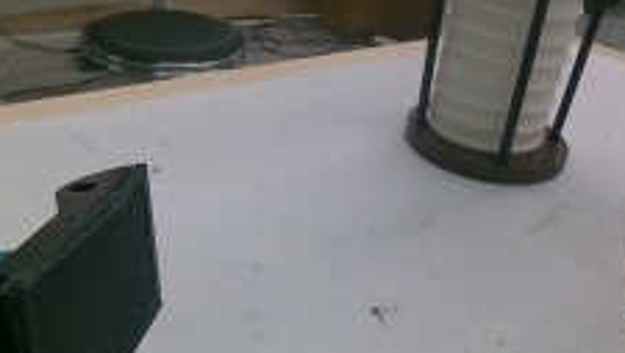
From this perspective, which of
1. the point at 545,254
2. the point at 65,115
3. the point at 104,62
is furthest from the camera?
the point at 104,62

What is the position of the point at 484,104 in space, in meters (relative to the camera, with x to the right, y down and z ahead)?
(0.103, -0.043, 0.355)

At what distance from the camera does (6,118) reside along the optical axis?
379 mm

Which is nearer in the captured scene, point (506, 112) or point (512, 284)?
point (512, 284)

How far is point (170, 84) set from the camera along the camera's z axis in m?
0.452

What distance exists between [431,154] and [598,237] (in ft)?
0.356

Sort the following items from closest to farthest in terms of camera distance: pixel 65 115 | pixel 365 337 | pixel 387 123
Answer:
pixel 365 337, pixel 65 115, pixel 387 123

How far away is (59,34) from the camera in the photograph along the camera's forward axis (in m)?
2.386

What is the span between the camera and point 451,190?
0.348 metres

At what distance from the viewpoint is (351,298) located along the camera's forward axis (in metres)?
0.259

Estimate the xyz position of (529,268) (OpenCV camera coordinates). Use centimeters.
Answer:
(10.6, 4.5, 28.8)

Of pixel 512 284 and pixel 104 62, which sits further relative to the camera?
pixel 104 62

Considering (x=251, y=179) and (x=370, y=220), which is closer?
(x=370, y=220)

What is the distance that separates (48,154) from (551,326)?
0.910 ft

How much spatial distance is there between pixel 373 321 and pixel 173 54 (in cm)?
98.9

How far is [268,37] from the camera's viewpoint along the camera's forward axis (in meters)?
2.641

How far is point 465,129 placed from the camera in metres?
0.368

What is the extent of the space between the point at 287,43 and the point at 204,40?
56.39 inches

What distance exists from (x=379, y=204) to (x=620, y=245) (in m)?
0.131

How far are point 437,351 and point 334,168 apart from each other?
5.86 inches

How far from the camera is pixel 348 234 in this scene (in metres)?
0.301

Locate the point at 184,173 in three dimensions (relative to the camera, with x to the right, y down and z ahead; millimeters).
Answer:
(-71, -1, 340)

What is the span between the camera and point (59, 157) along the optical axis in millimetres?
344
